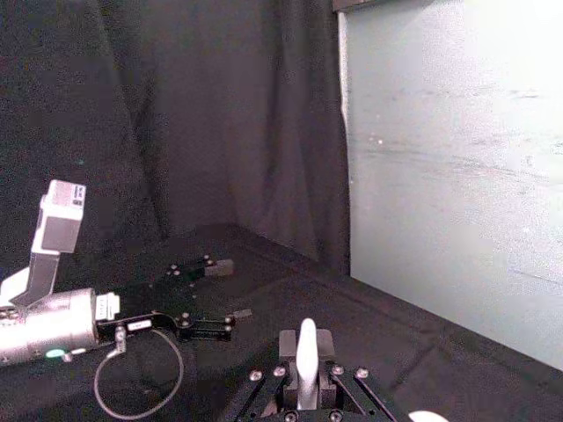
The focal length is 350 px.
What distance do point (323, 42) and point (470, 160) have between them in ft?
1.374

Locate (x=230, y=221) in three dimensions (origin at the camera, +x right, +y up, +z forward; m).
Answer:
(-0.135, -0.025, 0.919)

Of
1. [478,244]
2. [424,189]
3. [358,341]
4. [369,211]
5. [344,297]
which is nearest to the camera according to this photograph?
[358,341]

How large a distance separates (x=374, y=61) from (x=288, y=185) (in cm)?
36.2

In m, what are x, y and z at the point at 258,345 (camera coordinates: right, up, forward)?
(-0.031, -0.181, 0.468)

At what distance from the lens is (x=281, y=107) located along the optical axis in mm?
841

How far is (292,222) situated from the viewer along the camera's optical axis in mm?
961

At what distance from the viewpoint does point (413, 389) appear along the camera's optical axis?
1.248 feet

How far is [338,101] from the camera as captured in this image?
0.847m

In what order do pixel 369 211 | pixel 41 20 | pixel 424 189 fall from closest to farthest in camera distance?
1. pixel 41 20
2. pixel 424 189
3. pixel 369 211

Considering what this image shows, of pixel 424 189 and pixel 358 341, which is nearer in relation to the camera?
pixel 358 341

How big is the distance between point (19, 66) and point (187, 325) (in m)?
0.577

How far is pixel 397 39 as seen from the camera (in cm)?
73.1

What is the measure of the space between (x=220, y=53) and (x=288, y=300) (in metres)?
0.546

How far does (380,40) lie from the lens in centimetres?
75.9

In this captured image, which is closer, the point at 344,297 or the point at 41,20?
the point at 344,297

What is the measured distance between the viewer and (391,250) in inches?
35.38

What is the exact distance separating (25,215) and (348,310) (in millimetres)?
636

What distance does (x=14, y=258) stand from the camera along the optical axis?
0.686 meters

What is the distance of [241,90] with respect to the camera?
79.8cm

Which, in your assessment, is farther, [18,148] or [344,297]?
[18,148]

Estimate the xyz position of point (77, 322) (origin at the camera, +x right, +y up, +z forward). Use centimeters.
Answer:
(-18.8, -10.2, 31.7)

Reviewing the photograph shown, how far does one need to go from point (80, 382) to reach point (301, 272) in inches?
14.49
